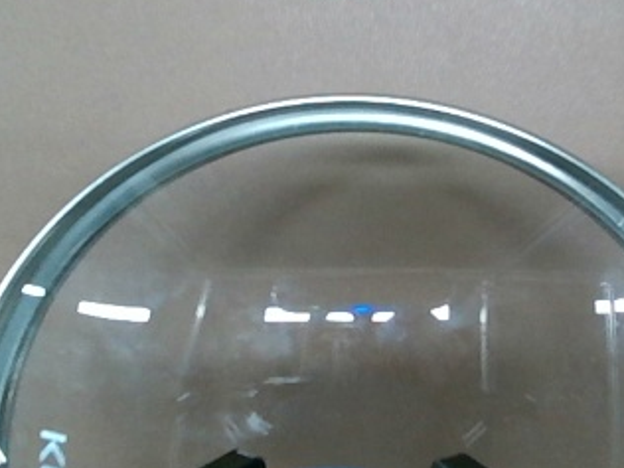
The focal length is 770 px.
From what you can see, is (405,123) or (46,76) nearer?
(405,123)

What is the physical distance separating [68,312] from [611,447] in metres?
0.166

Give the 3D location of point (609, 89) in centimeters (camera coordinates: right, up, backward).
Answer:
(9.3, 4.5, -22.8)

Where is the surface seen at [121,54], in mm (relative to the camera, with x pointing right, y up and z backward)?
(-60, 58, -249)

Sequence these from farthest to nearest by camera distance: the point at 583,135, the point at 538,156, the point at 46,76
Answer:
the point at 46,76, the point at 583,135, the point at 538,156

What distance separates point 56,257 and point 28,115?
9.8 centimetres

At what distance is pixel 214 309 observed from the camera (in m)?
0.243

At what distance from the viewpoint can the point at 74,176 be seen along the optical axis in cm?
25.9

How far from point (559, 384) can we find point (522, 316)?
2.3 cm

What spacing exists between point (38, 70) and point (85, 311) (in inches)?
3.14

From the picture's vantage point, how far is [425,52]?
23.4cm

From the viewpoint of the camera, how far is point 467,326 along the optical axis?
0.234 metres

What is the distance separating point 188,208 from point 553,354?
120mm

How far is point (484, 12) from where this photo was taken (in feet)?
0.753

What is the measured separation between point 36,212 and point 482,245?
0.479ft

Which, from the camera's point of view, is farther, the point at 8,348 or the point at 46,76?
the point at 46,76

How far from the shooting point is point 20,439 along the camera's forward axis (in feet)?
0.848

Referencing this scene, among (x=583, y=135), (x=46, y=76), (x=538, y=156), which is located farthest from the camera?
(x=46, y=76)

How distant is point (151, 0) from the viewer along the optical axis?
24.5 cm

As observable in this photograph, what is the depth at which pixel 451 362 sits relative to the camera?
0.776 feet

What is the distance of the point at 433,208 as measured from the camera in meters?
0.233

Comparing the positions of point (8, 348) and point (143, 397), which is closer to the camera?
point (8, 348)

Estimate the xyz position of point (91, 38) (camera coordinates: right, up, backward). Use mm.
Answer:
(-70, 63, -250)
